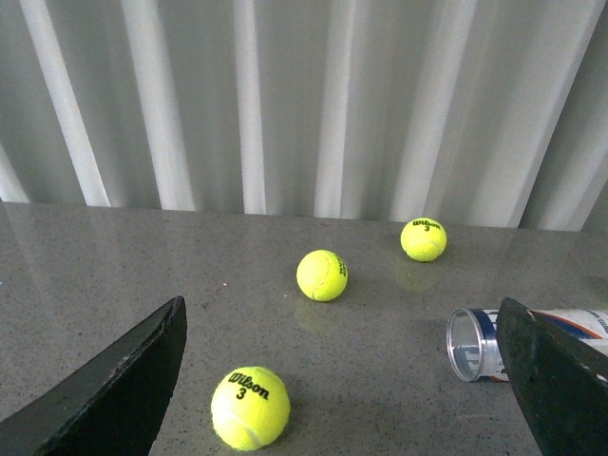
Centering the tool tip on the tennis ball at 250,403 calls for a sideways translation of 52 millimetres to the left.
The remaining forward travel before the fingers are even with the tennis ball at 250,403 is 120 millimetres.
